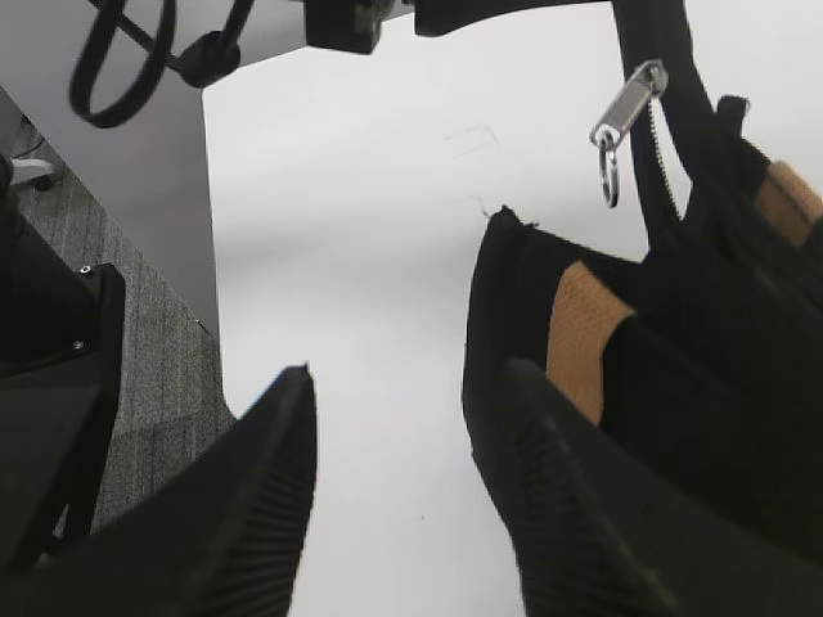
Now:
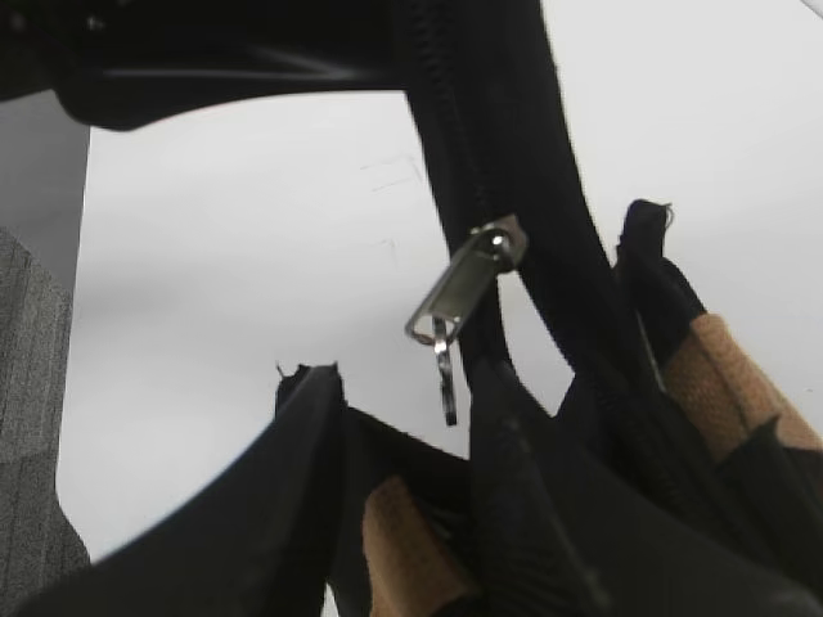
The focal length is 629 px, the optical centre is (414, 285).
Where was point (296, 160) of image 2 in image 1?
[385, 136]
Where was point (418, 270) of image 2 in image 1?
hidden
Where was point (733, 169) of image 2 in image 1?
[771, 119]
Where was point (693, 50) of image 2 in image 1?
[728, 24]
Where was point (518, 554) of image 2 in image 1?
on the gripper
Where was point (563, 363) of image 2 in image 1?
hidden
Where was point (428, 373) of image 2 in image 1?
hidden
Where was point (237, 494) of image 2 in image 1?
on the gripper
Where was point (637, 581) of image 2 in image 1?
on the gripper
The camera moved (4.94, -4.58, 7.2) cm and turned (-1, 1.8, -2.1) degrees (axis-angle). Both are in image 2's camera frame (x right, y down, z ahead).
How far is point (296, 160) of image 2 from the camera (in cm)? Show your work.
In image 1: (385, 136)
Lens distortion: small
Without the rotation = (385, 136) rotated by (1, -1.8, 2.1) degrees = (371, 123)
Shift in x = 371 − 296 = 75 px
Pixels from centre = 371 − 414 = -43 px
Depth = (focal length × move right − pixels from centre × move ahead) ÷ shift = (629 × 4.94 − (-43) × 7.2) ÷ 75 = (3107.26 − (-309.6)) ÷ 75 = 3416.86 ÷ 75 = 45.6 cm
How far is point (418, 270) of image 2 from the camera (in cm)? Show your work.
In image 1: hidden, so can't triangulate
Depth by eye ≈ 38.2 cm
